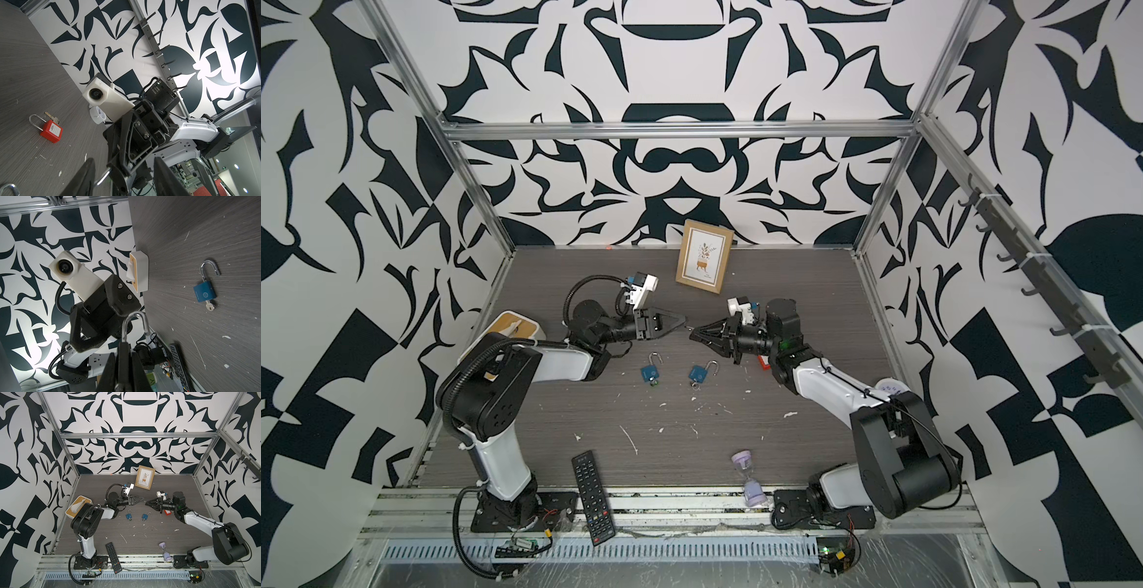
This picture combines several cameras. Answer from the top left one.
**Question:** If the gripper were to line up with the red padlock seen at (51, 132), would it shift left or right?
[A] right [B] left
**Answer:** B

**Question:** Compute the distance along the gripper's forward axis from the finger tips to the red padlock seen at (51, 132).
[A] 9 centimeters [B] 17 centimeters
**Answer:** B

